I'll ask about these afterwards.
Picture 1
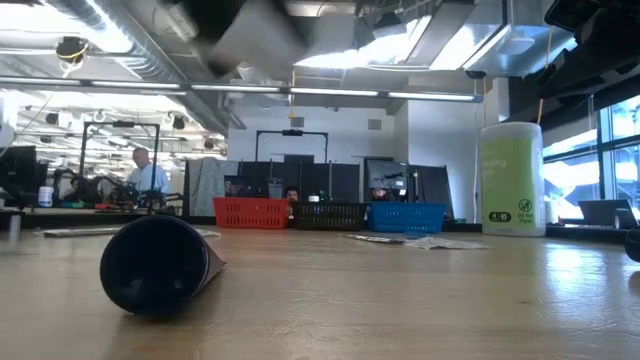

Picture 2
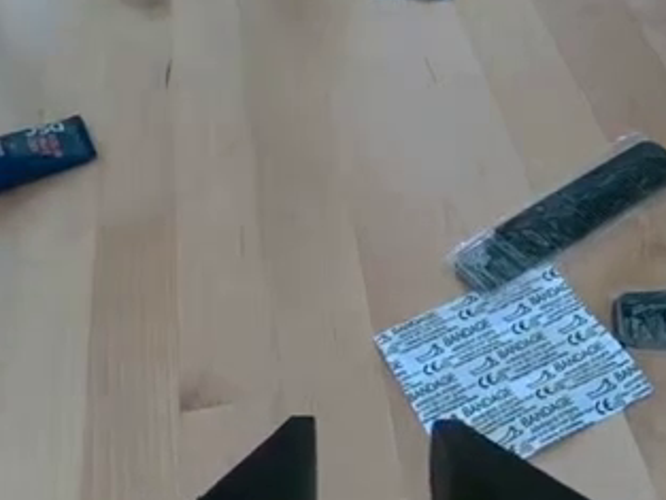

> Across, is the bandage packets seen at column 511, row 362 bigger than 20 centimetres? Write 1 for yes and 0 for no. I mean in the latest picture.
0
